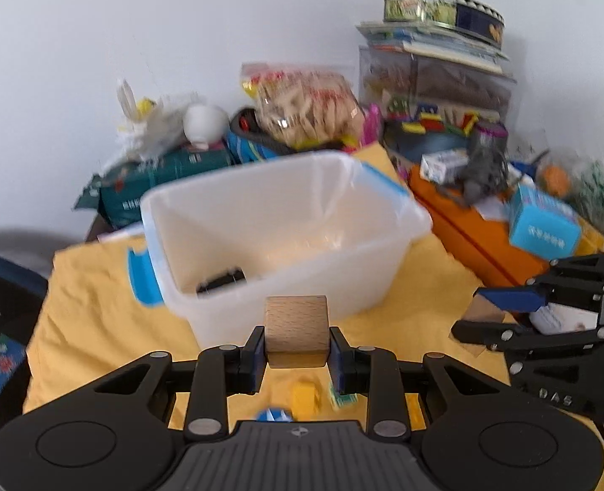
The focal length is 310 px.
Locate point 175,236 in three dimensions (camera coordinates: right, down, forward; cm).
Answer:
(-14.8, -1.2, 34.9)

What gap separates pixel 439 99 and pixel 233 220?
0.507 metres

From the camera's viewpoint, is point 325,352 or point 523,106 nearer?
point 325,352

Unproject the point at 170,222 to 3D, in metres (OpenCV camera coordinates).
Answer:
(-0.149, -0.028, 0.336)

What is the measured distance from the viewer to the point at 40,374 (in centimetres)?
24.9

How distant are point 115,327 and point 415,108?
2.158ft

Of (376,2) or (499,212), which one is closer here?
(499,212)

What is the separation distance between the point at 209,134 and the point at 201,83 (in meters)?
0.147

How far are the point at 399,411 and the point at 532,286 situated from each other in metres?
0.179

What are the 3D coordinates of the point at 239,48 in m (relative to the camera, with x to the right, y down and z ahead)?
(-0.137, -0.444, 0.596)

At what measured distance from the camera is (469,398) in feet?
0.211

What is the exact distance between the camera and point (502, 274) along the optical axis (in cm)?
39.1

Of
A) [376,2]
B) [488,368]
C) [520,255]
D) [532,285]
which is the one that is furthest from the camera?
[376,2]

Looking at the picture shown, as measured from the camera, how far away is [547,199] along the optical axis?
0.346 m

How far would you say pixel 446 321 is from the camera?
1.181 feet

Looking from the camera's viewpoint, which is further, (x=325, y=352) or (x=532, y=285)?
(x=532, y=285)

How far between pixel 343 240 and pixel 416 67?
13.93 inches

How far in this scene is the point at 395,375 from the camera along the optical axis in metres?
0.081

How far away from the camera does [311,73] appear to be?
2.083ft

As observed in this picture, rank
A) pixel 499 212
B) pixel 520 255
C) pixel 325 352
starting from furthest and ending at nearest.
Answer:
1. pixel 499 212
2. pixel 520 255
3. pixel 325 352

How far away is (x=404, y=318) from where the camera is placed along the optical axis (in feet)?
1.191

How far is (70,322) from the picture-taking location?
307 mm

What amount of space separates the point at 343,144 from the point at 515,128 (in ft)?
1.412
